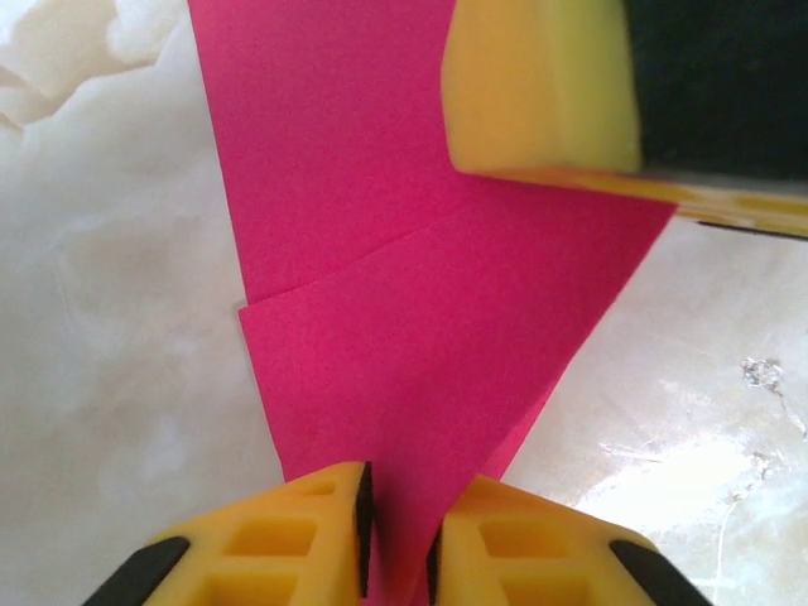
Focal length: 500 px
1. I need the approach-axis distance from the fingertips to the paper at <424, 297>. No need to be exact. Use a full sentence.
The forward offset of the paper at <424, 297> from the gripper's fingertips along the tool axis is 0.02 metres.
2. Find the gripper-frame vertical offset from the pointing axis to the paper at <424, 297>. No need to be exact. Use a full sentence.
For the arm to point straight at the paper at <424, 297>, its up/down shift in the end effector's frame is 0.03 metres up.
